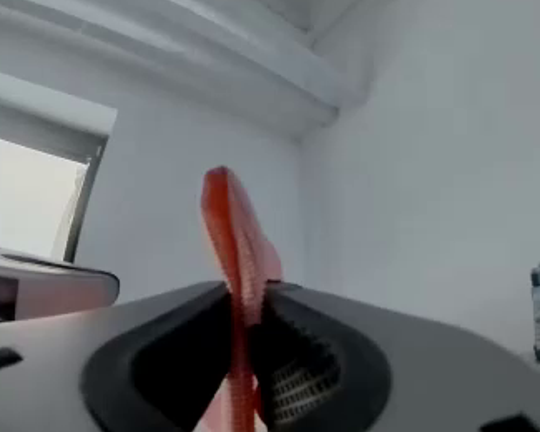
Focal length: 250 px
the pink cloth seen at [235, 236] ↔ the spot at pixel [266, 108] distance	1108 millimeters.
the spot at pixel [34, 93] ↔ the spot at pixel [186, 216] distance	789 millimeters.
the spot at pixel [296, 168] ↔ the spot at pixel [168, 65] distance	818 millimeters.
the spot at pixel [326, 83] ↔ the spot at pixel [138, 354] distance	1137 millimeters.
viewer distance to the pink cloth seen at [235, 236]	106 millimeters.
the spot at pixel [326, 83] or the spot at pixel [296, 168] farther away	The spot at pixel [296, 168].
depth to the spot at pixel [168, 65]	820 millimeters.
